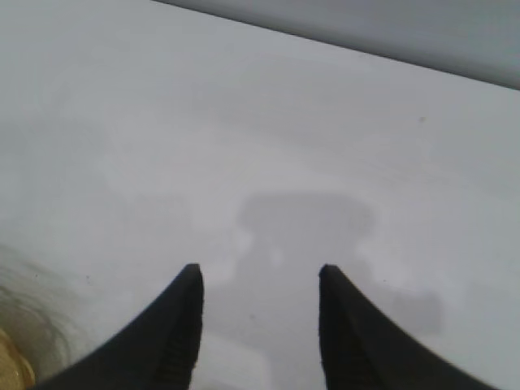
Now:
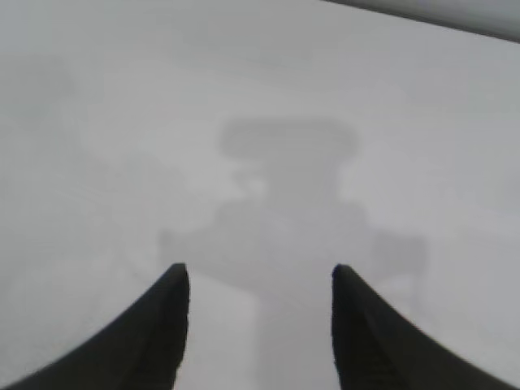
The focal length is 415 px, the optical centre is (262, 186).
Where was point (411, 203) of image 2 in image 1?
[498, 256]
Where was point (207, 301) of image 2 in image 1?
[281, 351]
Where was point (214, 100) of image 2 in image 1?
[292, 147]
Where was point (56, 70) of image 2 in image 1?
[144, 117]
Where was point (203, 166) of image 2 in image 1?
[280, 211]
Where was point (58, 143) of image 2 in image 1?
[141, 184]
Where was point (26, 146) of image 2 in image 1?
[110, 187]
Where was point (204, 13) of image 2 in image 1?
[284, 69]
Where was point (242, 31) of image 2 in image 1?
[320, 85]
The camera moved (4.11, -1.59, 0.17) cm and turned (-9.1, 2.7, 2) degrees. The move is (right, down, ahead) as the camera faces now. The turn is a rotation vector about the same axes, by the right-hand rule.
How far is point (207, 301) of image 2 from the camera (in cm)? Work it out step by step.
Same point in image 1: (281, 351)
Lens distortion: small
Corrected for the turn = (281, 351) rotated by (9.1, -2.7, -2) degrees = (265, 278)
Shift in x = 265 - 207 = 58 px
Pixels from centre = 265 - 262 = 3 px
Depth = (focal length * move right - pixels from centre * move ahead) / shift = (415 * 4.11 - 3 * 0.17) / 58 = (1705.65 - 0.51) / 58 = 1705.14 / 58 = 29.4 cm
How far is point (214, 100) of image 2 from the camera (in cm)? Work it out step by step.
Same point in image 1: (292, 147)
Lens distortion: small
Corrected for the turn = (292, 147) rotated by (9.1, -2.7, -2) degrees = (270, 78)
Shift in x = 270 - 214 = 56 px
Pixels from centre = 270 - 262 = 8 px
Depth = (focal length * move right - pixels from centre * move ahead) / shift = (415 * 4.11 - 8 * 0.17) / 56 = (1705.65 - 1.36) / 56 = 1704.29 / 56 = 30.4 cm
